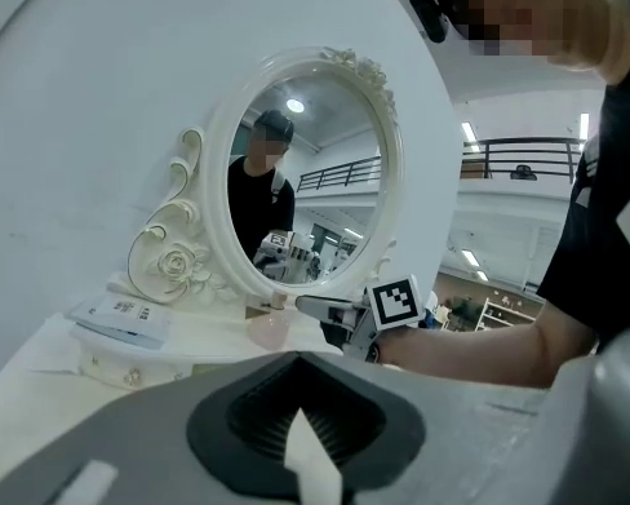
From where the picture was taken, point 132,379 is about 0.174 m away.
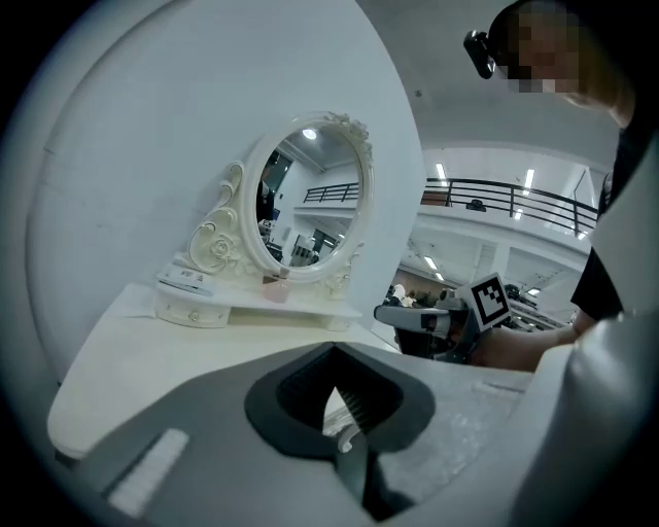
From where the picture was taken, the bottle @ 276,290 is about 0.448 m away.
